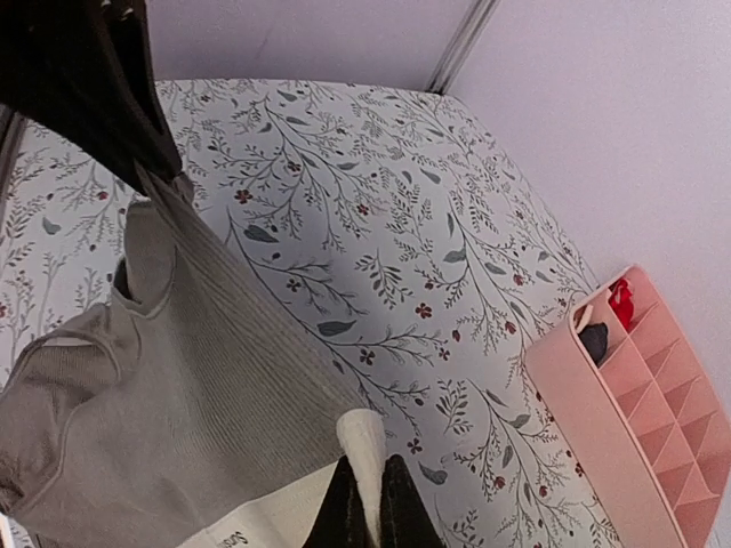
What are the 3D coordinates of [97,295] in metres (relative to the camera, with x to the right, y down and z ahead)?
(-0.213, 0.019, 0.256)

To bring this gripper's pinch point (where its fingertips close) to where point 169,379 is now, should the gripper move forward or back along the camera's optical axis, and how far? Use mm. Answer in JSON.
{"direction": "forward", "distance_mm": 121}

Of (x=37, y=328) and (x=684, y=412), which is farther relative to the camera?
(x=684, y=412)

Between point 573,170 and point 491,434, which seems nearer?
point 491,434

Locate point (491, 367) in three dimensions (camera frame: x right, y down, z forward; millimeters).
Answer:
(120, 92, 355)

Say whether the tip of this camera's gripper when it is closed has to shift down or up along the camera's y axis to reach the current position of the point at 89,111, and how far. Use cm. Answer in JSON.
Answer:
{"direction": "up", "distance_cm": 9.9}

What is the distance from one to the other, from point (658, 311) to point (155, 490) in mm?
560

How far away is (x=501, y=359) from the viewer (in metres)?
0.365

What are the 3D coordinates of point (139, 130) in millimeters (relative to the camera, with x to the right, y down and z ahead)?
(-69, -43, 99)

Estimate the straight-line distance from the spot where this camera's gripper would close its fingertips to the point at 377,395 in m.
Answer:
0.212

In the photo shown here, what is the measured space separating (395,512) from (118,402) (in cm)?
21.7

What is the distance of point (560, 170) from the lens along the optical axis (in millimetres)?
539

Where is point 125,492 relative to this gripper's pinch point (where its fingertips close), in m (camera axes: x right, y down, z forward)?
(-0.143, 0.077, 0.078)

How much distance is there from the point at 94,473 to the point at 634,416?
50.0 centimetres

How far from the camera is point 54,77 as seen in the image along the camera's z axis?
75 millimetres

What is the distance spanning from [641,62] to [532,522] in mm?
563

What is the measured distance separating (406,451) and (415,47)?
25.36 inches

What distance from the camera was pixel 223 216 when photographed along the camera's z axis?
34.3 cm

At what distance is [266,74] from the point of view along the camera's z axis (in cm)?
55.9

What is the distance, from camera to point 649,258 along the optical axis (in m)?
0.436

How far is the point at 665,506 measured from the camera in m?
0.232

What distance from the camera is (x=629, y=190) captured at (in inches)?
17.58

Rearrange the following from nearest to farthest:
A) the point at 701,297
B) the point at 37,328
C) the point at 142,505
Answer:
1. the point at 142,505
2. the point at 37,328
3. the point at 701,297

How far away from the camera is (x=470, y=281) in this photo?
40.9cm

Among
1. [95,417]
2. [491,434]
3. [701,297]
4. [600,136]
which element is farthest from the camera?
[600,136]

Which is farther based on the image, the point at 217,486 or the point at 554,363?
the point at 554,363

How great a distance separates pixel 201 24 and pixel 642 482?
74.3 centimetres
